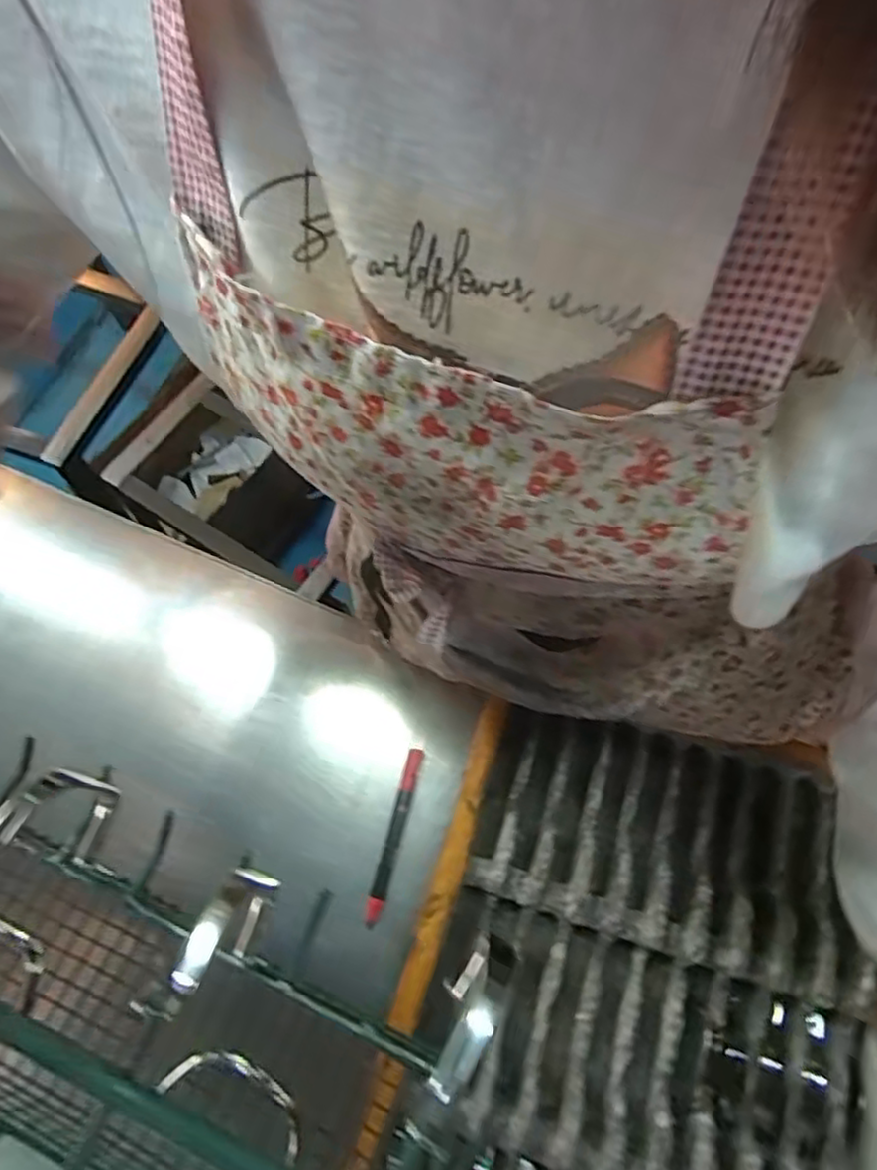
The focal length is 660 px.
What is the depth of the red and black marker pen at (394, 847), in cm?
63.2
